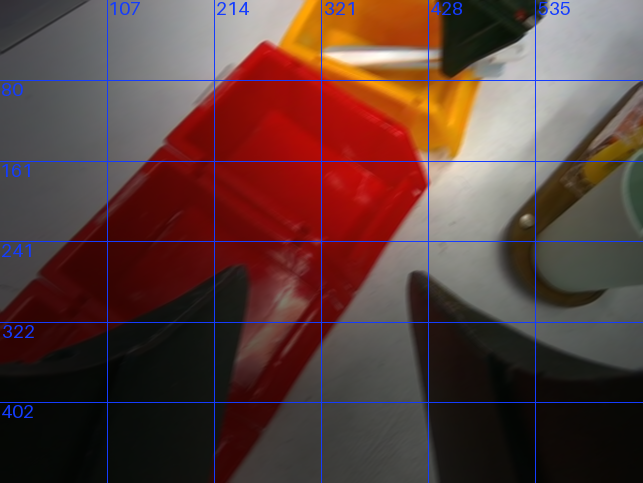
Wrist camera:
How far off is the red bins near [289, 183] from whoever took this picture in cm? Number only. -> 38.9
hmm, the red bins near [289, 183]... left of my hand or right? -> left
